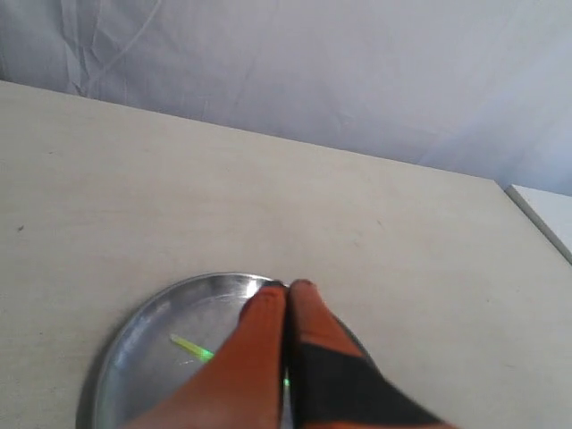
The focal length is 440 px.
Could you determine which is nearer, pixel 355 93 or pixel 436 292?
pixel 436 292

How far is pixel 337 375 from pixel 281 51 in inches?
26.62

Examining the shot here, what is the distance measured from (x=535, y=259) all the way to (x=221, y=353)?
2.640 ft

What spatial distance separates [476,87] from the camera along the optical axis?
0.811 m

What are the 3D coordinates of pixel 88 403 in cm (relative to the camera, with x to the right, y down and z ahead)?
(-13.5, 14.4, 30.6)

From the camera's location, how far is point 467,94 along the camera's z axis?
0.818 m

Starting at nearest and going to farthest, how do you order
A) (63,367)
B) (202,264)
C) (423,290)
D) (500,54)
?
(63,367)
(202,264)
(423,290)
(500,54)

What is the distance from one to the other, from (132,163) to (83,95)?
9.47 inches

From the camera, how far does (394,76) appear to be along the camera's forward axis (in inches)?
30.30

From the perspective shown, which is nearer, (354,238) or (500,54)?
(354,238)

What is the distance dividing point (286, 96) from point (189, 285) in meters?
0.454

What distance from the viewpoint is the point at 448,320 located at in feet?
1.741

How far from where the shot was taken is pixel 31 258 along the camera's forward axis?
36.5cm

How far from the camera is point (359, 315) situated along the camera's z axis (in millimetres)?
477

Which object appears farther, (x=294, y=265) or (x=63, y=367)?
(x=294, y=265)

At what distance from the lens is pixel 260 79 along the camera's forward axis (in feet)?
2.383

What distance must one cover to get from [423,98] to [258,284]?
1.765 ft

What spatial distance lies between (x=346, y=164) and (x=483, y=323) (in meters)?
0.306

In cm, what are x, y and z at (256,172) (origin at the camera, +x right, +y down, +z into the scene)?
(-3.7, -3.1, 59.5)

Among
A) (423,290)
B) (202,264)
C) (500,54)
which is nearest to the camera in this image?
(202,264)

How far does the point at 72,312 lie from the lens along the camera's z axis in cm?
34.7

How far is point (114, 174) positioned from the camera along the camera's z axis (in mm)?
474

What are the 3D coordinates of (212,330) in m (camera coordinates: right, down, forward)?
(-0.063, 0.119, 0.388)
